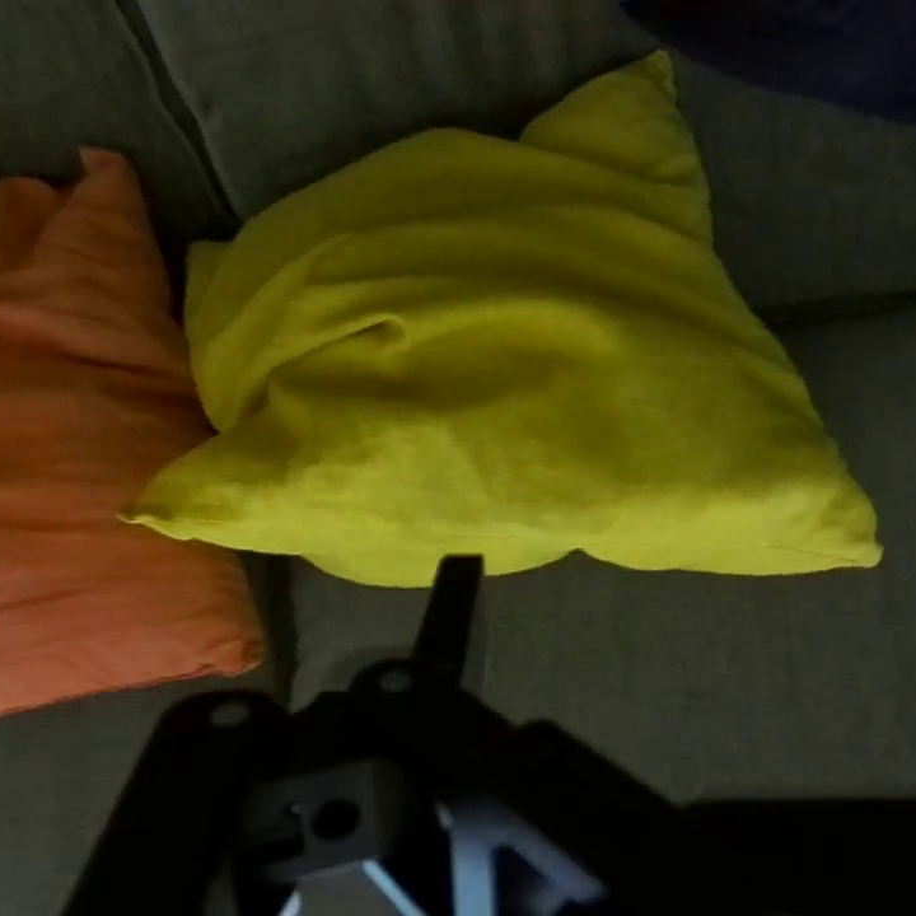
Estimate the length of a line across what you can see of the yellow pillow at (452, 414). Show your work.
Real span ≈ 38.6 cm
Edges: (138, 522), (751, 313)
Apparent span = √((751 - 138)² + (522 - 313)²) = 648 px
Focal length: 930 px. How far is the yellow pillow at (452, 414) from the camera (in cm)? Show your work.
Distance from the camera = focal length × real span / apparent span = 930 × 38.6 / 648 = 55.4 cm
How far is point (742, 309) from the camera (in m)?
0.582
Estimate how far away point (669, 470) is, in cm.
51.3
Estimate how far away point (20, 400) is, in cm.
60.4
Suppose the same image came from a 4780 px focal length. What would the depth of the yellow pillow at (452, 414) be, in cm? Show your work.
Distance from the camera = focal length × real span / apparent span = 4780 × 38.6 / 648 = 284.7 cm
